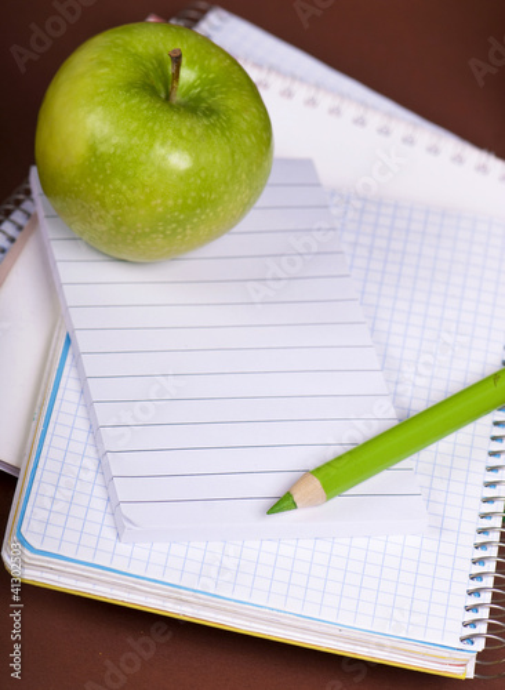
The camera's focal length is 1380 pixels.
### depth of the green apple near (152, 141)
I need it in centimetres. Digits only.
44.0

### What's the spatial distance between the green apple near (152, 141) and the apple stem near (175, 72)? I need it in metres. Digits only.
0.026

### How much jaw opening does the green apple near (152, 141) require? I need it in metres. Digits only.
0.076

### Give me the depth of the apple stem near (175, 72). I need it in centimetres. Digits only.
44.7

